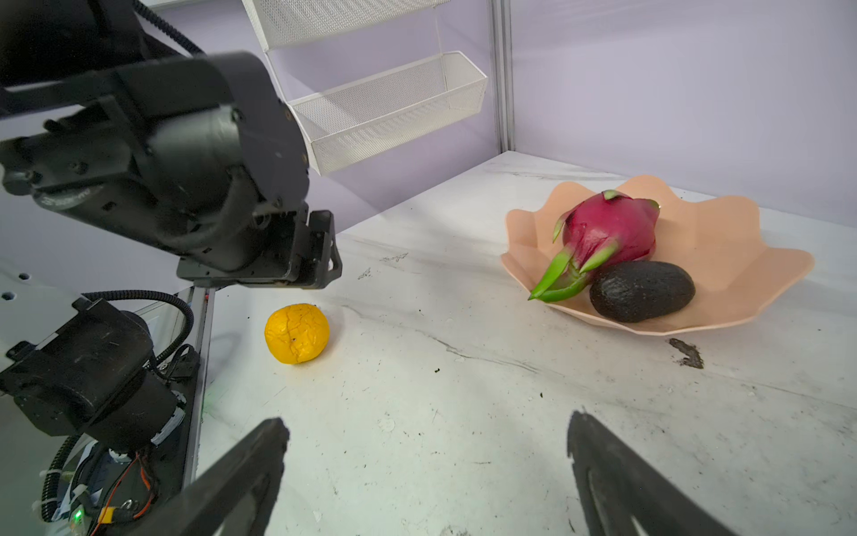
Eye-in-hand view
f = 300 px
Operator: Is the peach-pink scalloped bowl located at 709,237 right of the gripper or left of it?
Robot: I'd say right.
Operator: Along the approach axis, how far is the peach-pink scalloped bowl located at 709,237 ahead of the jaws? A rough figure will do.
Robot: 9 inches forward.
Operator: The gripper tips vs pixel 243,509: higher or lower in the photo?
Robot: The gripper tips are higher in the photo.
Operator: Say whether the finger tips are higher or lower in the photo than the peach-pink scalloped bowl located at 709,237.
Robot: In the photo, the finger tips appear lower than the peach-pink scalloped bowl located at 709,237.
